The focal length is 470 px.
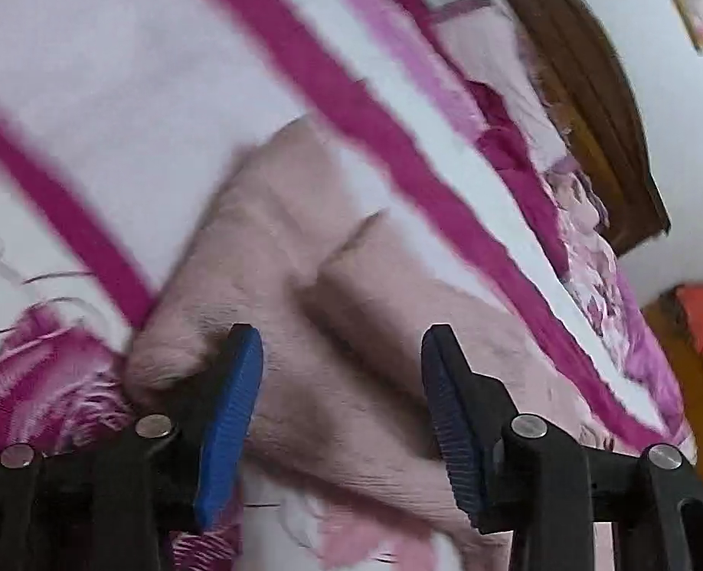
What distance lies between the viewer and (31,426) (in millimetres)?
77

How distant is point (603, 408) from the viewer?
59.0cm

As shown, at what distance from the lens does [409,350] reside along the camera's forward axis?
149 mm

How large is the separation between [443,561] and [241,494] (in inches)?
3.76

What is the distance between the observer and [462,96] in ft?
3.971

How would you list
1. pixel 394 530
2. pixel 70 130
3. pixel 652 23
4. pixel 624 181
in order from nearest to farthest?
pixel 70 130 < pixel 394 530 < pixel 652 23 < pixel 624 181

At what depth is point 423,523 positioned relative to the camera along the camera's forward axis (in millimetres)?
162

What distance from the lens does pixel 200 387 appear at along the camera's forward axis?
0.090m

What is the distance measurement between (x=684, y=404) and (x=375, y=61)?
7.497ft

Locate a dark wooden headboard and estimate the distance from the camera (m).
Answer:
(587, 71), 1.632 m

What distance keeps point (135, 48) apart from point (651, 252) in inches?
104.86

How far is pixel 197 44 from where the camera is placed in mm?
210

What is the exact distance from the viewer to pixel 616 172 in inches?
74.20

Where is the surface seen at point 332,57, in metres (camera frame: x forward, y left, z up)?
(0.404, 0.017, 0.212)

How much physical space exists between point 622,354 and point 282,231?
37.57 inches

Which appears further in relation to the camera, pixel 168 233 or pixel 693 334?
pixel 693 334

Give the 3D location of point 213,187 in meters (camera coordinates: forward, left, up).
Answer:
(0.167, 0.051, 0.036)

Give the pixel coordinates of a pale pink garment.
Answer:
(312, 285)

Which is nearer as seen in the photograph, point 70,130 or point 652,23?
point 70,130
